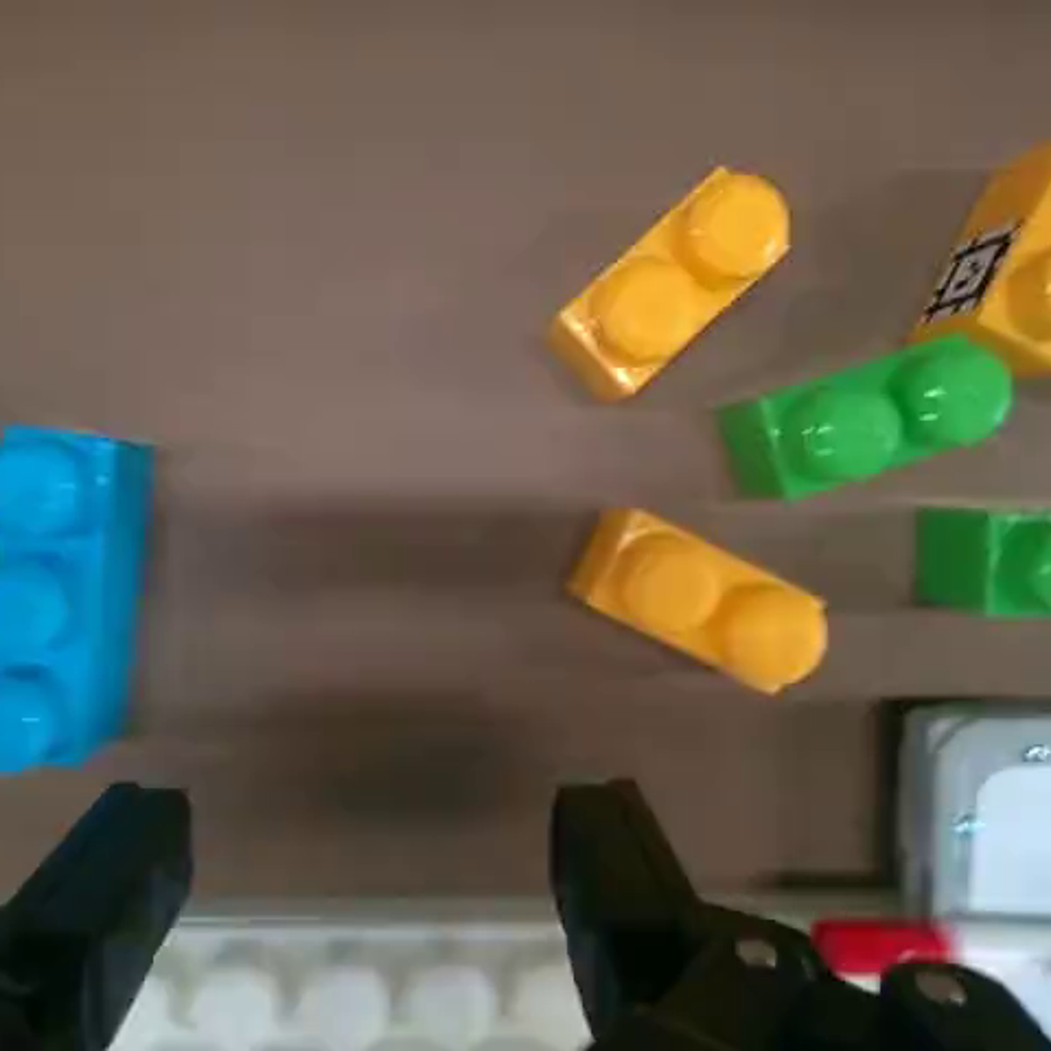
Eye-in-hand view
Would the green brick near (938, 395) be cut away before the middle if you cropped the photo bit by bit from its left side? no
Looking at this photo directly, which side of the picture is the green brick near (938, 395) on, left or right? right
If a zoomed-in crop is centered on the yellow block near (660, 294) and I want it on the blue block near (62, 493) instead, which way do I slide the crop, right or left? left
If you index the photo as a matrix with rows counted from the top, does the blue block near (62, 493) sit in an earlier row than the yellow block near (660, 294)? no
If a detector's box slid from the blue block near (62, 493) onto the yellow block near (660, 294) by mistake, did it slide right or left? right
